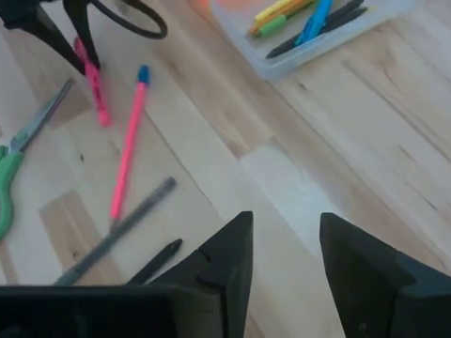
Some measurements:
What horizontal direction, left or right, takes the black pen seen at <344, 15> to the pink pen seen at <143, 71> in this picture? Left
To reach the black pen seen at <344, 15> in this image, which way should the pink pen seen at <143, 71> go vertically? Up
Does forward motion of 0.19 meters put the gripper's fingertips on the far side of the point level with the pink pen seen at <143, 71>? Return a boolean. False
